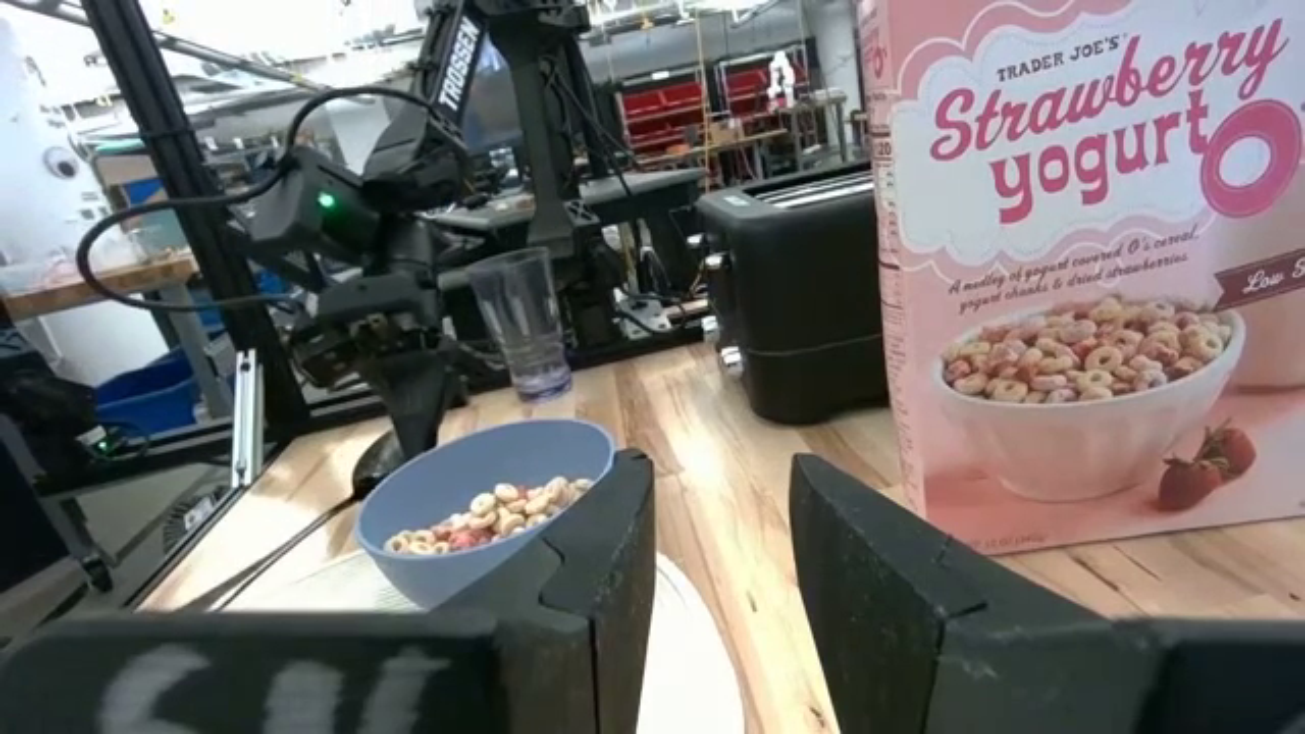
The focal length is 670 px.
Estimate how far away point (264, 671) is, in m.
0.037
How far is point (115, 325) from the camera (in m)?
2.199
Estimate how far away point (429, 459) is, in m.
0.434
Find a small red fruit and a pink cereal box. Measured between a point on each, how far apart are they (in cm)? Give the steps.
Small red fruit: at (1193, 478), depth: about 31.0 cm
Pink cereal box: at (1085, 121), depth: about 25.3 cm
Gap across the image: about 17.0 cm
Depth gap = 31.0 - 25.3 = 5.7 cm
Straight-line distance = sqrt(gap across the image^2 + depth gap^2) = sqrt(17.0^2 + 5.7^2) = 17.9 cm
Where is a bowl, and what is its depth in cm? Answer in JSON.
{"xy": [1067, 451], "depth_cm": 30.9}
